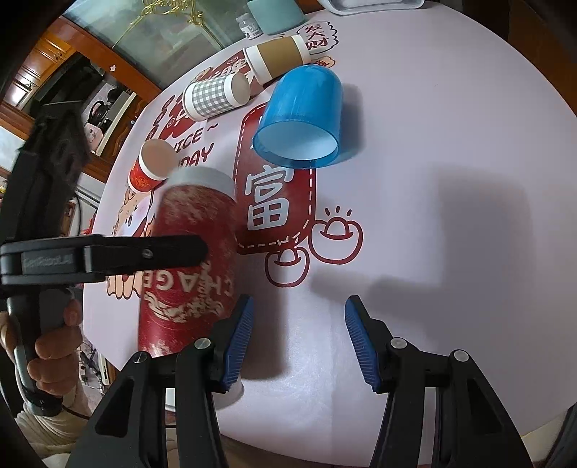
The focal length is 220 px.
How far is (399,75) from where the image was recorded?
18.7cm

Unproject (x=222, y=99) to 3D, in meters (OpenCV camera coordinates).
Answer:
(-0.105, -0.205, 0.243)

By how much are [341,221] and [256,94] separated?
253 millimetres

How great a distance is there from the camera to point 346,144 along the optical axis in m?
0.188

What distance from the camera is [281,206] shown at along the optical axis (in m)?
0.197

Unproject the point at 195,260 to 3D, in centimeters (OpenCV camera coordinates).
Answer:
(-6.0, 0.8, 12.0)

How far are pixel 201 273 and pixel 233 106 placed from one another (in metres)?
0.262

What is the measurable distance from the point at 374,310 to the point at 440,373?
0.086m

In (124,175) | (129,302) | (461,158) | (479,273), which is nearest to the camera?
(479,273)

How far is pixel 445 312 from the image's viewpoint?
4.90 inches

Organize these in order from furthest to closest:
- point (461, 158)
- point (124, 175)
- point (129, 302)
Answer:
point (124, 175) > point (129, 302) > point (461, 158)

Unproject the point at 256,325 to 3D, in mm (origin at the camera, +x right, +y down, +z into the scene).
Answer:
(-35, 67, 177)

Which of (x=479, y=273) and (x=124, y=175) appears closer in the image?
(x=479, y=273)

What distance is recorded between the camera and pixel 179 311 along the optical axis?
0.366ft

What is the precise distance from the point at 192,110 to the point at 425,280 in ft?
1.178

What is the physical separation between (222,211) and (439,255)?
0.519 ft

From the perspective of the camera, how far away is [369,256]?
0.513 ft

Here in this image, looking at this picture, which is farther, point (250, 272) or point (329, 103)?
point (250, 272)

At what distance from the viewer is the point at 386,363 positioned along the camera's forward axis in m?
0.068

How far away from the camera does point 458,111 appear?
0.150 m

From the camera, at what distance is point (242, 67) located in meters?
0.336

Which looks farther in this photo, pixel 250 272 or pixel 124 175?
pixel 124 175

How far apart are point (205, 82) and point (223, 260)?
0.280 meters
